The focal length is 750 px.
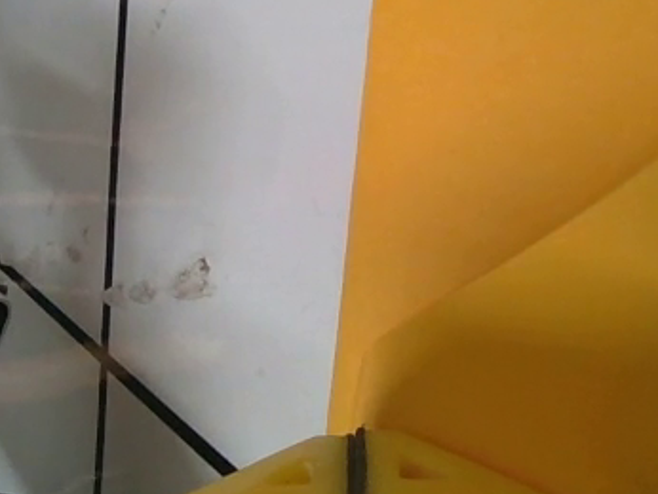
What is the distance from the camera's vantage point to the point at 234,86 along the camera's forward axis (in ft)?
0.403

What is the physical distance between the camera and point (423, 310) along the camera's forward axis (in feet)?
0.285

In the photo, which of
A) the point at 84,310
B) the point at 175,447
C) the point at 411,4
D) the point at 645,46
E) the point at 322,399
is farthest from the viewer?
the point at 84,310

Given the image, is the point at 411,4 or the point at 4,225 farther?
the point at 4,225

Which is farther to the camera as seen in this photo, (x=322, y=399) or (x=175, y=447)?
(x=175, y=447)

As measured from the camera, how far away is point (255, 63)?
11.8 cm

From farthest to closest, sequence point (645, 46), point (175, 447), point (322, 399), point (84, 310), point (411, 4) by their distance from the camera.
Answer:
point (84, 310), point (175, 447), point (322, 399), point (411, 4), point (645, 46)

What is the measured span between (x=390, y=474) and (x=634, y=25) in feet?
0.165

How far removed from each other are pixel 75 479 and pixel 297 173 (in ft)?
0.398

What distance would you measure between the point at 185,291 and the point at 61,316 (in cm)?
6.3

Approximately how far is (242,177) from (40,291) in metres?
0.101

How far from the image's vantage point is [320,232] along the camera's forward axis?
4.32 inches

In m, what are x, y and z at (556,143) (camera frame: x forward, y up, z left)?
(0.073, 0.010, -0.022)

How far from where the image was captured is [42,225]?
0.195 metres

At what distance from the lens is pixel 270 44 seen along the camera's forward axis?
4.51 inches

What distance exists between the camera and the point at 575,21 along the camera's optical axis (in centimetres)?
7.1

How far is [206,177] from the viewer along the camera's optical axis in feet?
0.434

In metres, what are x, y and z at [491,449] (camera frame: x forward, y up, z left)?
(0.081, -0.021, -0.017)

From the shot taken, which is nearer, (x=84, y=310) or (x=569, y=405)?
(x=569, y=405)

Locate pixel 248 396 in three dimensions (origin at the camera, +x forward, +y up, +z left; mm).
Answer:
(128, -25, 14)

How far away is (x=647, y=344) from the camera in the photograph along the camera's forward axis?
0.067 meters

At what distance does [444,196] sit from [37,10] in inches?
5.69

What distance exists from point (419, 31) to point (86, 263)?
116 mm
